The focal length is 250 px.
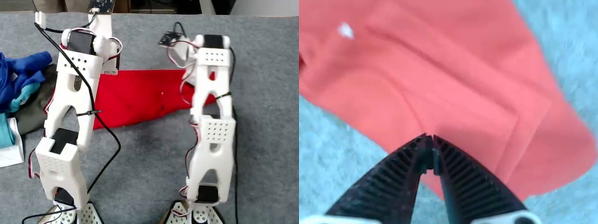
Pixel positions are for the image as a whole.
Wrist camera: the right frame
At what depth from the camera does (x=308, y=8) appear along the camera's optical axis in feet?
0.472

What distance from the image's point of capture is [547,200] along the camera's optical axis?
0.694 ft

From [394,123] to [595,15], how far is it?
0.141 m

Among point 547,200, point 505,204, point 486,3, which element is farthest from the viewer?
point 547,200

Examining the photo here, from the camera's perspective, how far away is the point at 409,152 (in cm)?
11.7

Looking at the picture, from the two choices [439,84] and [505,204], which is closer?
[505,204]

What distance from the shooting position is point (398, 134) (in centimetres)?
16.7

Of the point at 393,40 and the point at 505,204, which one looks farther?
the point at 393,40

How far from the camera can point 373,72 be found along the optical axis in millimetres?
153

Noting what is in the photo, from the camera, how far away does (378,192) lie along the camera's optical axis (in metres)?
0.091

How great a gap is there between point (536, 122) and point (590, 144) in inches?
1.86

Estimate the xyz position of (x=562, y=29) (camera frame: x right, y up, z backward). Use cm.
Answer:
(7.0, 5.0, -15.5)

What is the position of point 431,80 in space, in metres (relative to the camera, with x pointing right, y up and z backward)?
(-0.011, 0.020, -0.158)

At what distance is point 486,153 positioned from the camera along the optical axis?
0.563 feet

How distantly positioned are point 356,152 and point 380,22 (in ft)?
0.302

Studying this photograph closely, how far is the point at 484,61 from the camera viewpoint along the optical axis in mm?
155

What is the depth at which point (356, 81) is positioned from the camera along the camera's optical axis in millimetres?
154

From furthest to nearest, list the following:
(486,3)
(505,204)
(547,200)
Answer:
1. (547,200)
2. (486,3)
3. (505,204)

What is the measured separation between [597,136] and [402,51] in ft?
0.492

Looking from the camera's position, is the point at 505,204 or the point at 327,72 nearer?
the point at 505,204

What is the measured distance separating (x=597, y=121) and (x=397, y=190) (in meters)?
0.152

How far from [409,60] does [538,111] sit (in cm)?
9.0

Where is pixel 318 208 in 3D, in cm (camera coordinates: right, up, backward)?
(-10.1, -7.5, -20.0)
